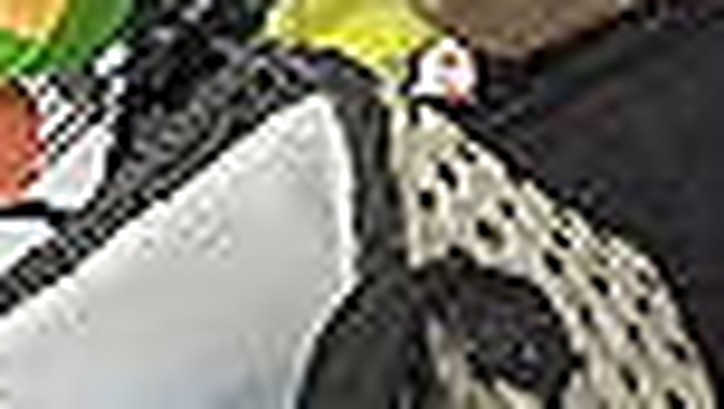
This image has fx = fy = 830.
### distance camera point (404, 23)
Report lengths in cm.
89.6 cm.

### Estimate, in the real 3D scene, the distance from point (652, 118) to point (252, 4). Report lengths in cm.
48.0 cm.

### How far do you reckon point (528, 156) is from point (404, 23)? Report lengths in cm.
30.9 cm.

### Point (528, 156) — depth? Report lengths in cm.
112.6 cm.

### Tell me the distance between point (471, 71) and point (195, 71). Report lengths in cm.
32.2 cm.

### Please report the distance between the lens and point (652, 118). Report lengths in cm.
104.7 cm.

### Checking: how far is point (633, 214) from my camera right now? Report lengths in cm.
102.8 cm.

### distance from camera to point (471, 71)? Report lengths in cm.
94.7 cm.

